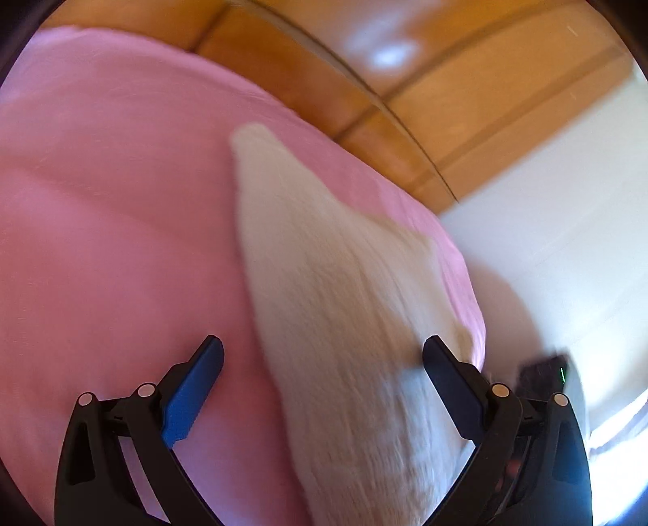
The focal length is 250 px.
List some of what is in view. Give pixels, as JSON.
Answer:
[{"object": "cream knitted garment", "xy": [344, 324]}, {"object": "white wall", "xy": [559, 227]}]

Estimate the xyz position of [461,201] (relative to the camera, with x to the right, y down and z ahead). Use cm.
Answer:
(64.4, -32.5, 100.5)

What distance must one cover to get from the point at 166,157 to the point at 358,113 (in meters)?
0.436

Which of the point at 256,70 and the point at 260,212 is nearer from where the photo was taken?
the point at 260,212

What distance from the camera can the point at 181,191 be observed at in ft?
0.454

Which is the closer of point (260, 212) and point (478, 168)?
point (260, 212)

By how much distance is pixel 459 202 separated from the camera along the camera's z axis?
39.47 inches

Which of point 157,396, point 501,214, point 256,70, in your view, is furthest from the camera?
point 501,214

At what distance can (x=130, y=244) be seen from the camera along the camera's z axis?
97 millimetres

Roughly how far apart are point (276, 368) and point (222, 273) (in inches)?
2.43

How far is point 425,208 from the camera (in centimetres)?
80.9

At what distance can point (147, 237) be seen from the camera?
0.107 metres

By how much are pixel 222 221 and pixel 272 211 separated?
0.036 meters

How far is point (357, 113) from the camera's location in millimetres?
444

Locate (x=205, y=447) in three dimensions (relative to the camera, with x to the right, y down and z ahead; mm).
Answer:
(-51, 77, 80)

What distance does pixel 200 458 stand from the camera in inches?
2.98

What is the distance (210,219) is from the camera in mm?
148

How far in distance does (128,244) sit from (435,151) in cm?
77.0
